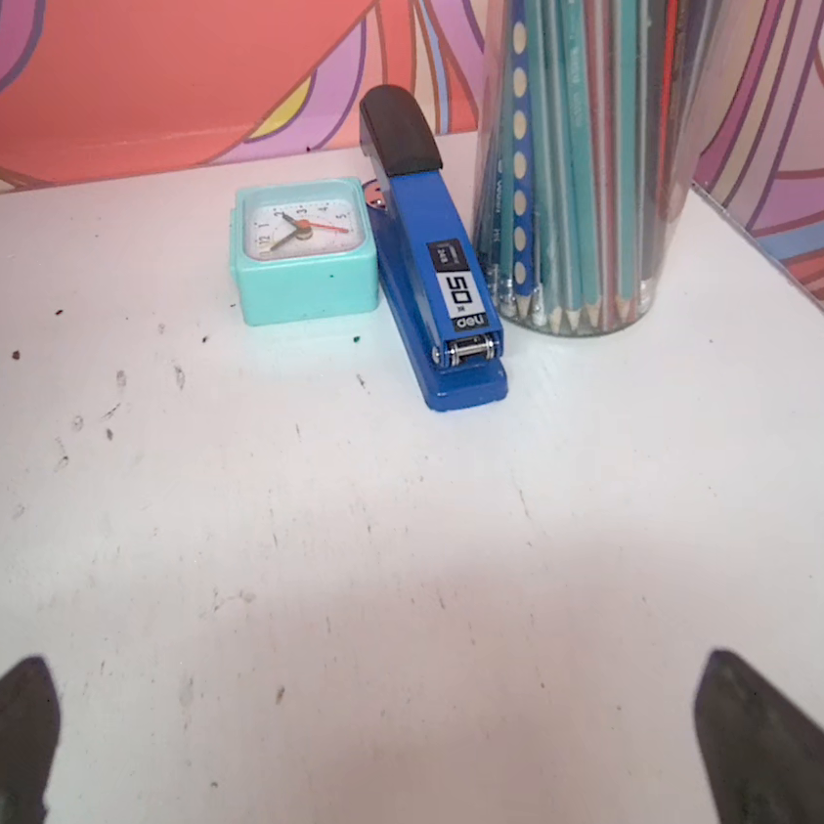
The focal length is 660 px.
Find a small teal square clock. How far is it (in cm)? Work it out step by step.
Pixel: (306, 270)
Edge pixels: (231, 258), (374, 244)
Size in the image = √((374 − 231)² + (258 − 244)²) = 144 px
Real size ≈ 6.2 cm
Distance from the camera = focal length × real size ÷ size in the image = 660 × 6.2 ÷ 144 = 28.4 cm
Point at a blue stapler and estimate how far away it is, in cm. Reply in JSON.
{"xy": [436, 289], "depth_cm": 25.5}
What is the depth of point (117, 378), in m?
0.268
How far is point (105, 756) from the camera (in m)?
0.170
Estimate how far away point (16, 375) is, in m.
0.269
